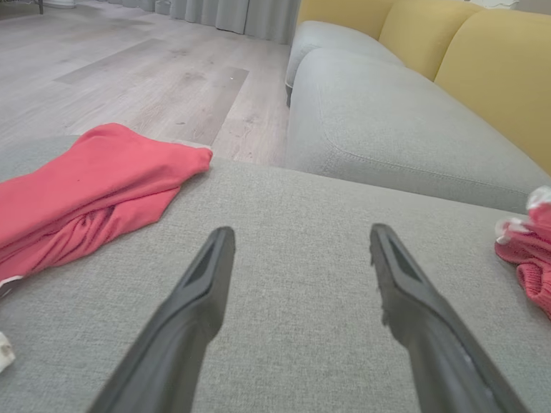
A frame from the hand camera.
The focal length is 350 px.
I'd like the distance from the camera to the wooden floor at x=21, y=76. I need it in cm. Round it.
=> 147
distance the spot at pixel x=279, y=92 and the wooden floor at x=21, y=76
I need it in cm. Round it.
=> 122
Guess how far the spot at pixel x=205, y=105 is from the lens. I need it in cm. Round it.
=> 163
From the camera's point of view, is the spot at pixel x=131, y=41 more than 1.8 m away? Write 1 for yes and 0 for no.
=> 1
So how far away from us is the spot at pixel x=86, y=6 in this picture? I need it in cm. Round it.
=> 302
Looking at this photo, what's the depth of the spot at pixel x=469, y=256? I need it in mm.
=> 329
